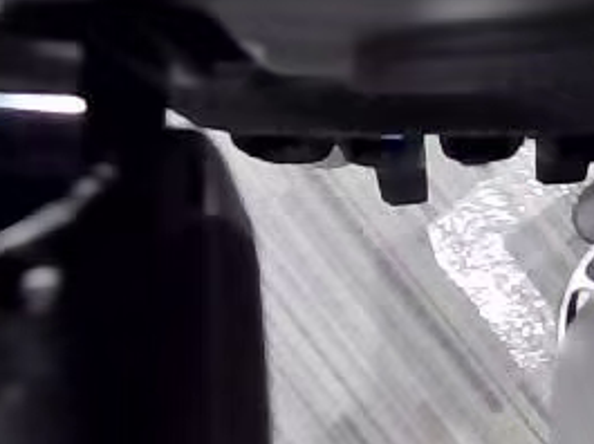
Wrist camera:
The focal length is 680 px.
From the lens, the point at (561, 207) is about 586 mm away.
The difference in camera distance, the point at (467, 140) minus the point at (227, 193), is 31 mm.
From where the picture was taken, the point at (492, 95) is about 69 mm away.
From the viewpoint of this photo, the point at (514, 81) is 65 mm away.
Seen from the camera, the point at (579, 205) lies at a depth of 585 mm.
